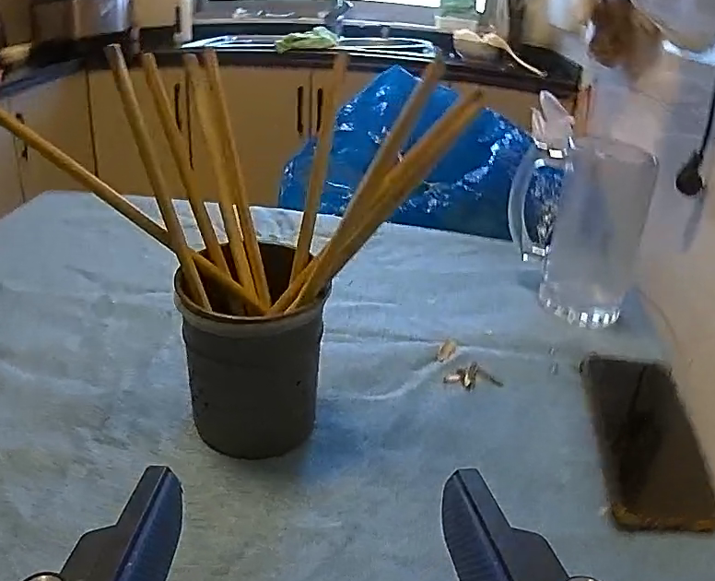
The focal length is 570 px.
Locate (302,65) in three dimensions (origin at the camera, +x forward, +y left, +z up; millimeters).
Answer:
(1441, 139, 607)

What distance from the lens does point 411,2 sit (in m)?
1.887

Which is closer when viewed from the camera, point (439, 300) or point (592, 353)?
point (592, 353)

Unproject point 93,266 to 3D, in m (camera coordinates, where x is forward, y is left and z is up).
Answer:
(0.487, 0.245, 0.025)

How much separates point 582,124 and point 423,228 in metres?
0.810

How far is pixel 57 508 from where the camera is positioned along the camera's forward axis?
0.850ft

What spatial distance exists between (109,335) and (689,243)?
670mm

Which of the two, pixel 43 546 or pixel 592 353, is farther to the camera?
pixel 592 353

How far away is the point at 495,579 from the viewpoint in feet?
0.270

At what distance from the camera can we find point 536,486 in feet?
1.014

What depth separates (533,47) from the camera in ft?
5.620

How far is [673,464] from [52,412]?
0.405m

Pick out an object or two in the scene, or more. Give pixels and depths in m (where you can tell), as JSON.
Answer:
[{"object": "blue bag", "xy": [468, 171]}, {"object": "dark grey holder", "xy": [252, 381], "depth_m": 0.282}, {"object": "black phone", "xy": [649, 441], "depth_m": 0.334}, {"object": "glass mug", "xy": [593, 238]}]

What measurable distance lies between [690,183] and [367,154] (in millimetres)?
461

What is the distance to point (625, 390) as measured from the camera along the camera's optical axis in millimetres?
378

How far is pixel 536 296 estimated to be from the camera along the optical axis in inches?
19.83

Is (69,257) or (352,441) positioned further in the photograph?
(69,257)

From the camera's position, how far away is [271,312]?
30.5cm
